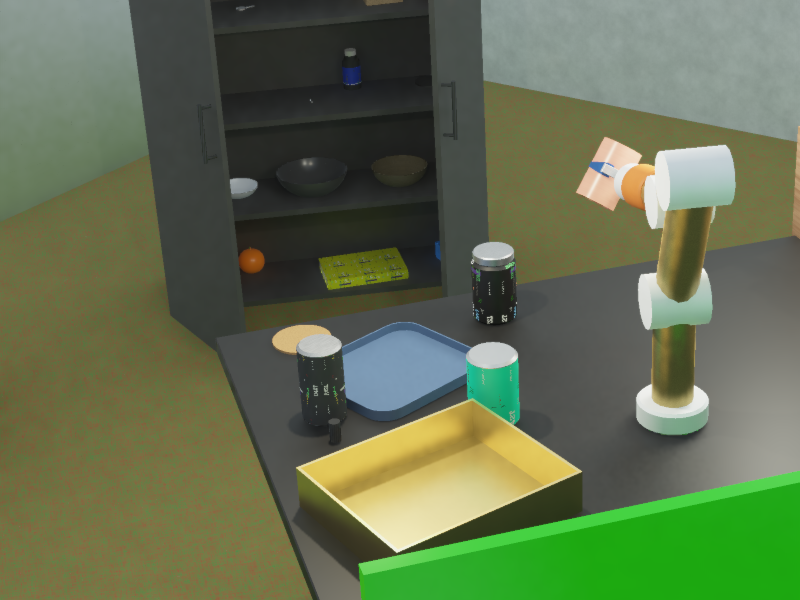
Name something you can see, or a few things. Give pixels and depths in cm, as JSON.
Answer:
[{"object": "tray", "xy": [401, 370], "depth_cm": 253.1}, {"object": "can", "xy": [494, 378], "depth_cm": 231.9}]

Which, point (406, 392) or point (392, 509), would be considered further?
point (406, 392)

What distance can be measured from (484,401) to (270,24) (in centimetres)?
208.0

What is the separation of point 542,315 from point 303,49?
1994mm

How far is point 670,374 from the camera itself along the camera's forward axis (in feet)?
7.554

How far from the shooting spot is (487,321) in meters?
2.647

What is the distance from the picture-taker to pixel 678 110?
5617 mm

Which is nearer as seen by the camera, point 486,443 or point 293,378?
point 486,443

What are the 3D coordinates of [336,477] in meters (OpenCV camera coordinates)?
(-0.086, 0.241, 2.231)

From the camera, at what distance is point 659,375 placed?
2.313 metres

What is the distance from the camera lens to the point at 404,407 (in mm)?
2409

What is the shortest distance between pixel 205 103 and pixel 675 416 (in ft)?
6.255

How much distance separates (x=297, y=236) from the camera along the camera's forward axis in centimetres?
471.7

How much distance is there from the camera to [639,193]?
243.5 centimetres

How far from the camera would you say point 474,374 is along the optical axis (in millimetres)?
2329

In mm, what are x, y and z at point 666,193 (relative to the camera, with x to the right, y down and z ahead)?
(340, -136, 2095)

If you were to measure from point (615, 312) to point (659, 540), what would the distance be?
0.995 metres

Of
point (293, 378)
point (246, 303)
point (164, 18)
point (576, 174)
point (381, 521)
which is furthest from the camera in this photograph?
point (576, 174)
